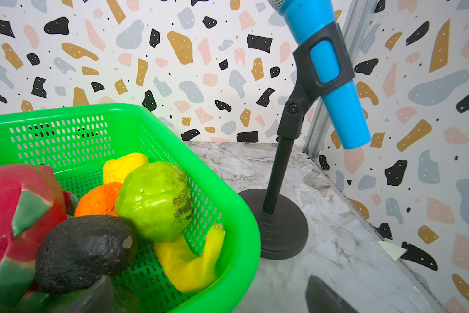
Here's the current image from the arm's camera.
Input: Which direction, left or right, do you sweep the blue microphone at pixel (328, 70) to get it farther from the gripper, as the camera sees it?
Output: right
Input: Would a sideways shift to the camera's right take the gripper toward or away from the blue microphone at pixel (328, 70)?
Output: toward
